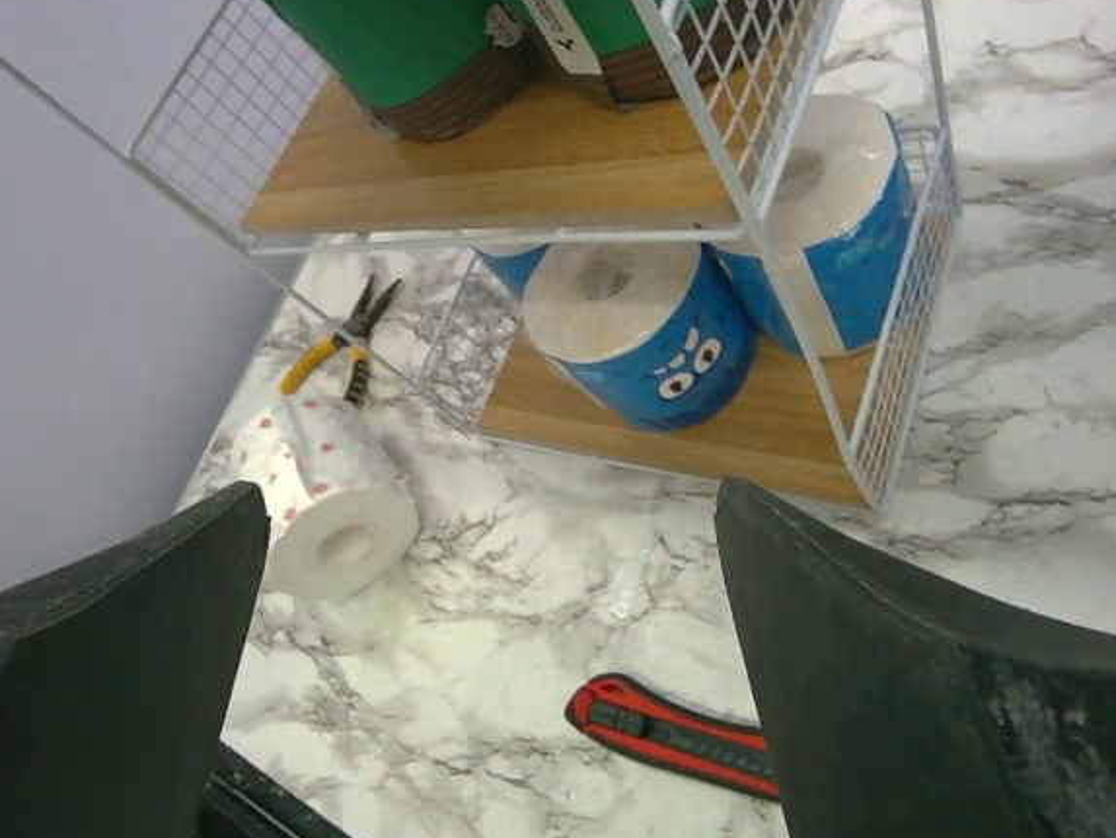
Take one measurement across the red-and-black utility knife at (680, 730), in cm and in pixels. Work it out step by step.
Real span ≈ 3.2 cm
Endpoints: (666, 768), (689, 710)
Apparent span = √((689 − 666)² + (768 − 710)²) = 62 px
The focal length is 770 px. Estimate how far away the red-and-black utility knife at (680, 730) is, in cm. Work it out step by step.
Distance from the camera = focal length × real span ÷ apparent span = 770 × 3.2 ÷ 62 = 39.7 cm
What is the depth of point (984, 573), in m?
0.374
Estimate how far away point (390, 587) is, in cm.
57.8
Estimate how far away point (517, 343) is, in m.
0.603
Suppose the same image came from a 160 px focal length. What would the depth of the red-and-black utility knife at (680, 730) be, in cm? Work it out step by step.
Distance from the camera = focal length × real span ÷ apparent span = 160 × 3.2 ÷ 62 = 8.3 cm
